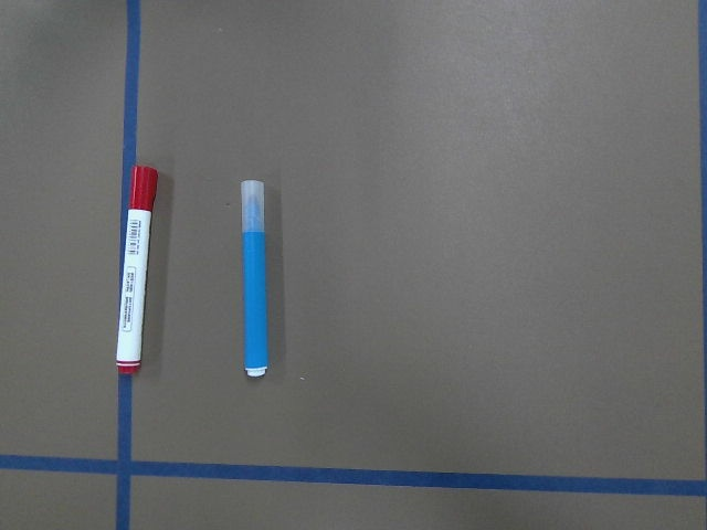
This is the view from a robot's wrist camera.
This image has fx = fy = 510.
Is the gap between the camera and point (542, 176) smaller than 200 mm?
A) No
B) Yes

A

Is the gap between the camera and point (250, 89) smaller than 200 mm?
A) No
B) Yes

A

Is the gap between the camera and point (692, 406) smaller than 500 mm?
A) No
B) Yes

B

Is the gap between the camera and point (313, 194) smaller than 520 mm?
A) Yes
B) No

A

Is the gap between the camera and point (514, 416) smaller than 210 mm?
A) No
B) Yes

A

